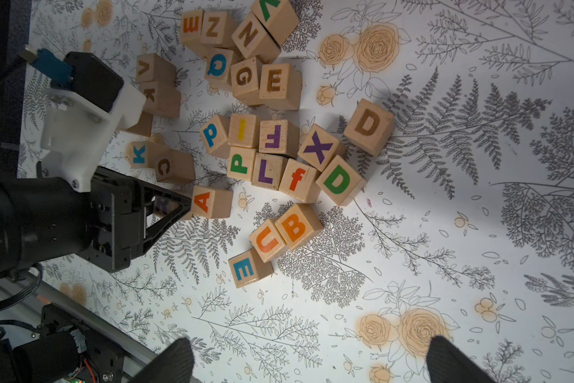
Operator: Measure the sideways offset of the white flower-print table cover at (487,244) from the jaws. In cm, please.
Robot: Right by 14.1cm
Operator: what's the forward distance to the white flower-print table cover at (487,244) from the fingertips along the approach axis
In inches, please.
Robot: ~3.9in
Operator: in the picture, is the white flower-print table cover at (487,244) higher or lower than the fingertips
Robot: Higher
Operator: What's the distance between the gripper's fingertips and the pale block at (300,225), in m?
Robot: ~0.127m
